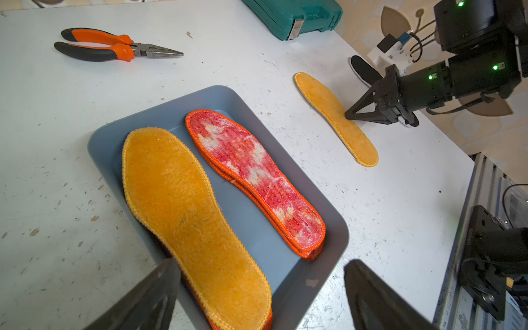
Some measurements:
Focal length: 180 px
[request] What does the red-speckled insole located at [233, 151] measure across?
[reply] The red-speckled insole located at [233, 151] is approximately 5.7 centimetres in width.
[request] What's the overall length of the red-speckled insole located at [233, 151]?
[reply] Measured along its longest side, the red-speckled insole located at [233, 151] is about 24.2 centimetres.
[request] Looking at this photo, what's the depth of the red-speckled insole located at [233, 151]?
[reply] The depth of the red-speckled insole located at [233, 151] is 25.1 centimetres.
